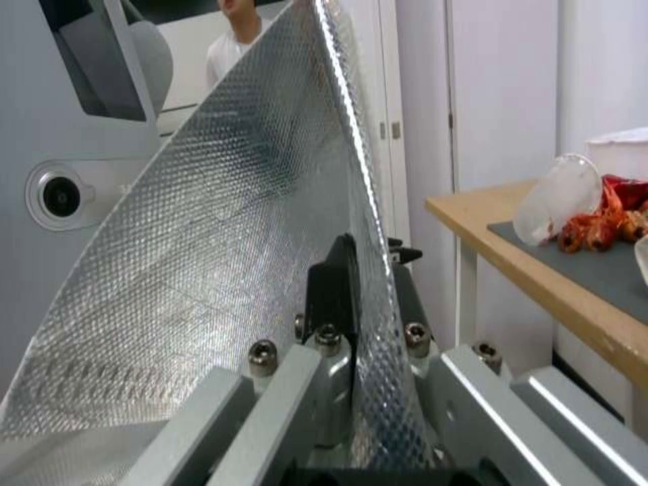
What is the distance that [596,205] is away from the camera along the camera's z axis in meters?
0.487

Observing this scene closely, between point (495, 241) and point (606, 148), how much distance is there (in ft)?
0.842

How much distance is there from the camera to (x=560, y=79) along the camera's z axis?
123.2 centimetres

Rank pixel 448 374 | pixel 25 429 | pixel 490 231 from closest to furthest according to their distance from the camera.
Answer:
pixel 448 374 < pixel 25 429 < pixel 490 231

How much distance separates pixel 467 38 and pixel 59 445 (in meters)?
1.354

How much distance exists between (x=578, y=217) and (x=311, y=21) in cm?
48.2

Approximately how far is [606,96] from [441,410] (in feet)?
4.409

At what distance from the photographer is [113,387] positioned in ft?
0.520

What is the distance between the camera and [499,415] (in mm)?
67

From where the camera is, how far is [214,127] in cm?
15.7

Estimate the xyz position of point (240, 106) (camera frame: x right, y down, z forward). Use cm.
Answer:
(-4.1, -5.0, 15.7)

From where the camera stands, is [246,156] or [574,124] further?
[574,124]

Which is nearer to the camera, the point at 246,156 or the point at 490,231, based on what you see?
the point at 246,156

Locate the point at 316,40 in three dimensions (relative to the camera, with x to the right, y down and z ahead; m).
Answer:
(-0.005, -0.069, 0.146)

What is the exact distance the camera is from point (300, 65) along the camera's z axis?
5.97 inches

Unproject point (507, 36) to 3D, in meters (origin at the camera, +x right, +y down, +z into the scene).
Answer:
(0.652, -0.567, 1.172)

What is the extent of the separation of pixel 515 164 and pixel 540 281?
1026mm

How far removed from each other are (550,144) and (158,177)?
147.3cm

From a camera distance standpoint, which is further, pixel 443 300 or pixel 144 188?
pixel 443 300

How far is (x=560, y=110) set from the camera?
1.251m

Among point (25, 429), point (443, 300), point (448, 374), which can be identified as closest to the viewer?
point (448, 374)

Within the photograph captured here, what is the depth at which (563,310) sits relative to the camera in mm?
347

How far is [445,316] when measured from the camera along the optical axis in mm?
1456
